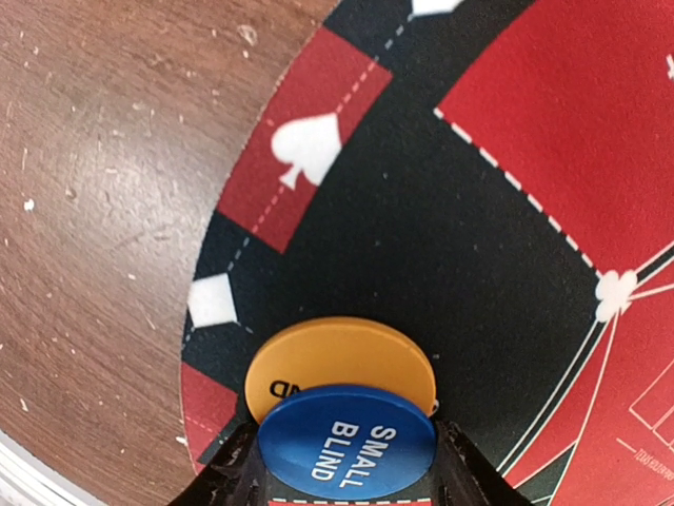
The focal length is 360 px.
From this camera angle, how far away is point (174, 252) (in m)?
0.077

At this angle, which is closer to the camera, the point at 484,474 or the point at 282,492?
the point at 484,474

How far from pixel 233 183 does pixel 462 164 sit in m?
0.046

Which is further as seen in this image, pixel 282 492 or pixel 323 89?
pixel 282 492

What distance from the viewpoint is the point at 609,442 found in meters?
0.102

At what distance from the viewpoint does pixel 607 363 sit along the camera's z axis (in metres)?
0.086

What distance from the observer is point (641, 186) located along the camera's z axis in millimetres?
67

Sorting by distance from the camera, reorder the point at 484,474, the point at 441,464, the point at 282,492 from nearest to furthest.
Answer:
1. the point at 484,474
2. the point at 441,464
3. the point at 282,492

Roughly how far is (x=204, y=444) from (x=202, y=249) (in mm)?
67

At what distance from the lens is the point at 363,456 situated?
0.276 feet

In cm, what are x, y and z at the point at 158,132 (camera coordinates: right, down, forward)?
(-3.9, -2.5, 6.7)

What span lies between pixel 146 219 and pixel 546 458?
14.9cm

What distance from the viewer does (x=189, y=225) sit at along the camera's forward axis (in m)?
0.075

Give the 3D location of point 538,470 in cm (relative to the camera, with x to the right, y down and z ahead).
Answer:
(7.5, 8.4, 10.5)

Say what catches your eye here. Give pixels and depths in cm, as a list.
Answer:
- round red-and-black mat [421,210]: 7.1 cm
- orange button disc [337,359]: 7.9 cm

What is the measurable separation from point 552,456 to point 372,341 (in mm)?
94

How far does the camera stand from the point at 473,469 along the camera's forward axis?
0.065m

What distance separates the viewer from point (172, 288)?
0.080m
